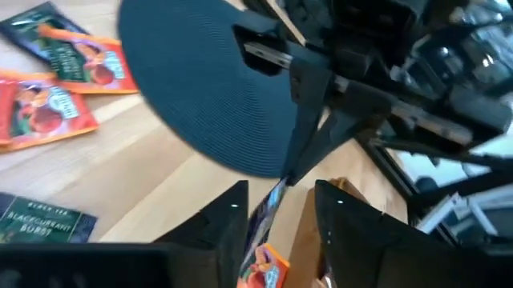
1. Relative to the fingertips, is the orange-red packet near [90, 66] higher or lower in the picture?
Higher.
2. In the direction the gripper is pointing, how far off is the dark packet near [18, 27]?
0.158 m.
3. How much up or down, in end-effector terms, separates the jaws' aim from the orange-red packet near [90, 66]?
Up: 0.043 m.
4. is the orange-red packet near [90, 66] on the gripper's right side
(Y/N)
N.
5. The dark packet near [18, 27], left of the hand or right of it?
Left.
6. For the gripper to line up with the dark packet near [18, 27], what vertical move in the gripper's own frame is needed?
Up: 0.077 m.
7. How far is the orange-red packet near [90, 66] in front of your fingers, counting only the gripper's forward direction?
0.169 m.
